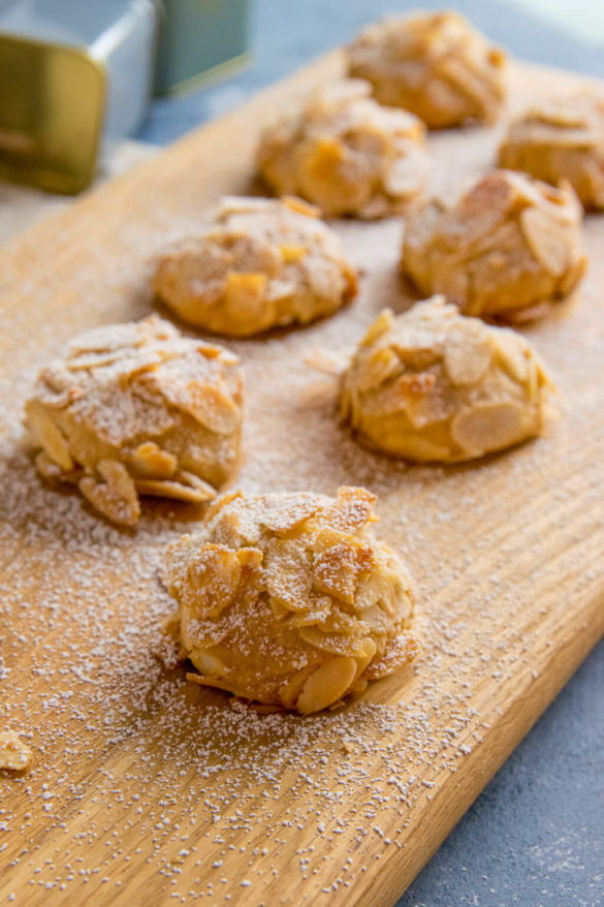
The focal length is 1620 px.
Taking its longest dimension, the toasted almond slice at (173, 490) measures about 1.5 cm.
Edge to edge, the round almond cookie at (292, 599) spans 4.2 cm.
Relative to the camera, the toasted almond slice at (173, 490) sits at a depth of 30.7 cm.
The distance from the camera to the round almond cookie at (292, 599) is 26.7 cm.
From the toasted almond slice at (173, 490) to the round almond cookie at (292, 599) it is 4.9 cm.
